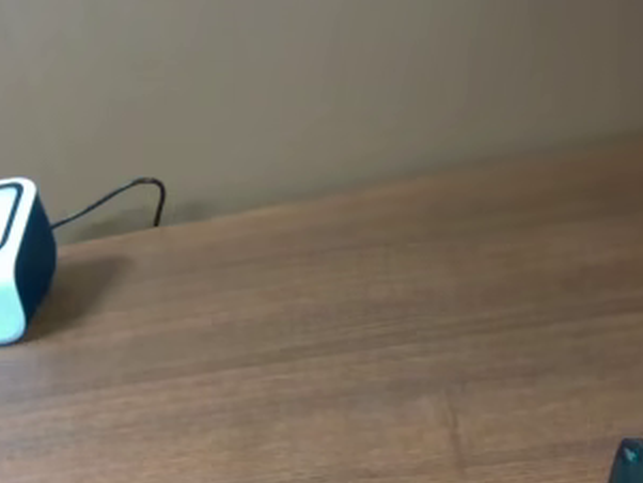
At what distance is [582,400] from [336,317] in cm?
16.1

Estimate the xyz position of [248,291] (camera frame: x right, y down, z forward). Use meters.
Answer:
(-0.054, 0.037, 0.509)

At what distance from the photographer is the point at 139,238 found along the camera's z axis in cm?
62.2

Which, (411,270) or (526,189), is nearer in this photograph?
(411,270)

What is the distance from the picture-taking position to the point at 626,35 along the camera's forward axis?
59.1cm

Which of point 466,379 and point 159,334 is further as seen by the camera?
point 159,334

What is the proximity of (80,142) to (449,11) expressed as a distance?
337 mm

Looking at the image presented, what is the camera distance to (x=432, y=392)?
383 millimetres

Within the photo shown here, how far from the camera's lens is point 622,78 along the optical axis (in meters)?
0.609

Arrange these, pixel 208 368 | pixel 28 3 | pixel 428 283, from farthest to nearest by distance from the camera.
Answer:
1. pixel 28 3
2. pixel 428 283
3. pixel 208 368

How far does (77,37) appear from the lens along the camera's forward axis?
0.558 meters

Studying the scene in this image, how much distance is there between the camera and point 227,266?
0.548 meters

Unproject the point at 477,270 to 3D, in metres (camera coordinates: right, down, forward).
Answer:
(0.106, 0.019, 0.484)

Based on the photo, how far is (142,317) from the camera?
0.503 meters

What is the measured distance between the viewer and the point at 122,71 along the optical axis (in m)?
0.575

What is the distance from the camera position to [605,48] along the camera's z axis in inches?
23.42

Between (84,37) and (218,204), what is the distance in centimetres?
18.8

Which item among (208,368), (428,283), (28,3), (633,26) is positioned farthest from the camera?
(633,26)

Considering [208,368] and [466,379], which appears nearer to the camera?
[466,379]

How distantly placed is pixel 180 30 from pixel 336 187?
196 millimetres

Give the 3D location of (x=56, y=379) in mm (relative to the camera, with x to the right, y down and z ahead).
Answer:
(-175, 91, 450)

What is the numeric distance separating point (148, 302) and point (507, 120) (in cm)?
34.7

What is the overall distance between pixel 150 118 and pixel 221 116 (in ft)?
0.203
